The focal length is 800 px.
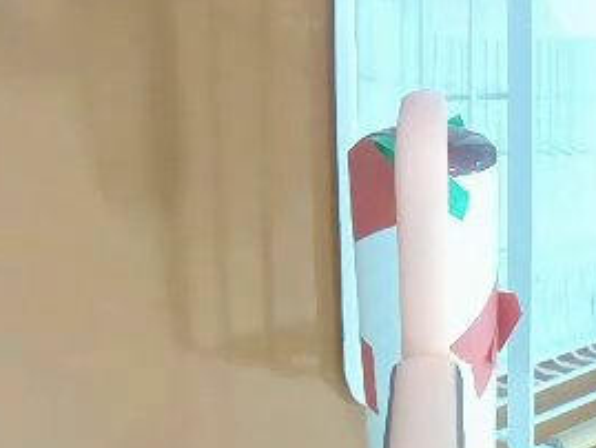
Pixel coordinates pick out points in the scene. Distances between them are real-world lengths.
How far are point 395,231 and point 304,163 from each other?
0.908 ft

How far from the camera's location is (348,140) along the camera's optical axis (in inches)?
18.60

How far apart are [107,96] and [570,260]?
1.314 ft

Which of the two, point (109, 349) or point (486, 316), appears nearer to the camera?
point (486, 316)

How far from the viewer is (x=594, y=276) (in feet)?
2.108

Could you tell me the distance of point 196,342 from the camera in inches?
16.68

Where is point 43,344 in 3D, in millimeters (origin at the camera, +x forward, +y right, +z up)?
(372, -124, -55)

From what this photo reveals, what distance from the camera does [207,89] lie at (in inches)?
16.53

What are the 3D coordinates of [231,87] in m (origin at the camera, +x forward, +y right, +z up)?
(0.429, -0.037, 0.073)

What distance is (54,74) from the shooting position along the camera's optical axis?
369 mm

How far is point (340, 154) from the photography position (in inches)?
18.58

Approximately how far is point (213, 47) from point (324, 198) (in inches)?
4.41

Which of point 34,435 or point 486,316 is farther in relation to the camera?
point 34,435

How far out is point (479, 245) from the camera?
19.1cm

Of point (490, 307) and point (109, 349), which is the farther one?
point (109, 349)

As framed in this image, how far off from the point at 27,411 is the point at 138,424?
6.2 centimetres

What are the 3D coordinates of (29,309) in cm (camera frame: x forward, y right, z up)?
(36.7, -12.8, -3.8)

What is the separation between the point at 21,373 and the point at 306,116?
0.212 m

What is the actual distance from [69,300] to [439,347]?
245 millimetres

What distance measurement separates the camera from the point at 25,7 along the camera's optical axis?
1.170 ft

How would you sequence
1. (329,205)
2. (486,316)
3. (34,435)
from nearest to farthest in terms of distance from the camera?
(486,316) → (34,435) → (329,205)

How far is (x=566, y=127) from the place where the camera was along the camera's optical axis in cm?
60.4

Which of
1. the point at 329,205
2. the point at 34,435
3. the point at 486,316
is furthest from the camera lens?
the point at 329,205
